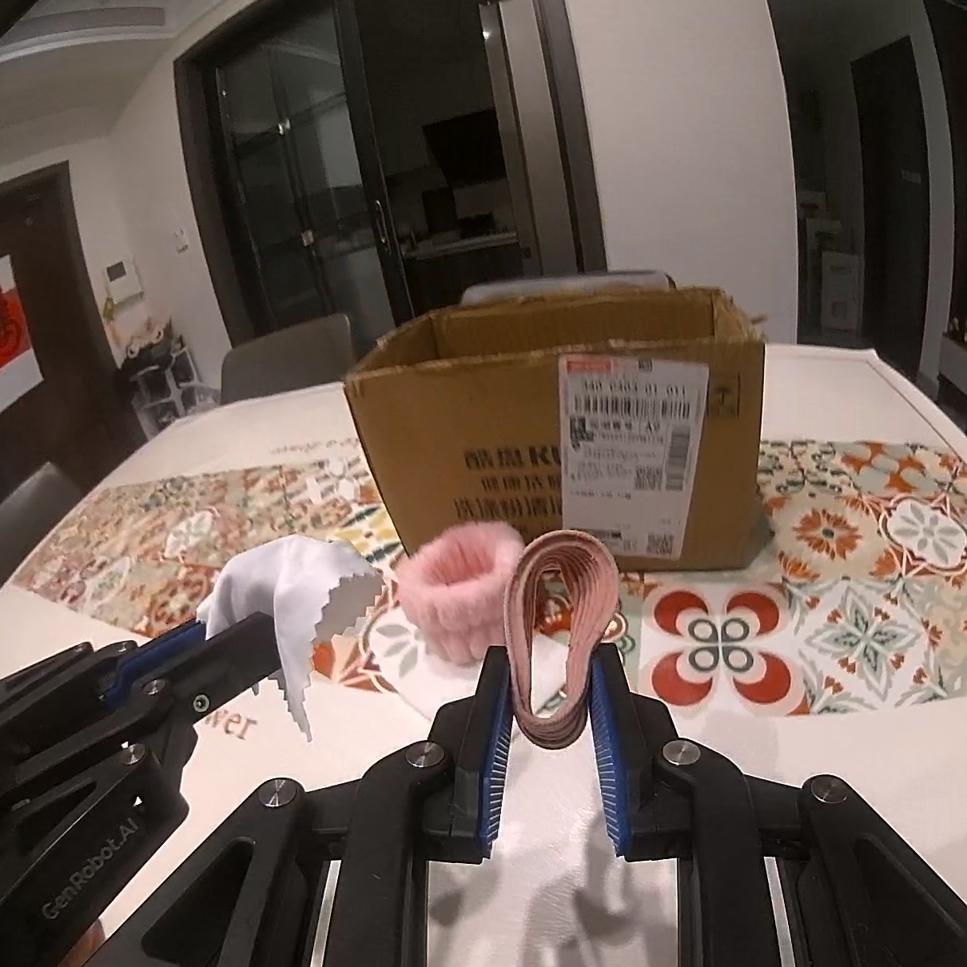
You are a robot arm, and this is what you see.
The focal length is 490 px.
What distance is there between the cloth @ (317, 586) and the patterned tile-print cover @ (899, 586)? Roughly is fine. Spell it out.

three hundred twenty-two millimetres

What distance is there between the printed label @ (628, 413) and the cardboard box @ (455, 403)? Roughly is fine. Spell it out.

ninety millimetres

Confirm or deny: the printed label @ (628, 413) is wider than 50 millimetres.

yes

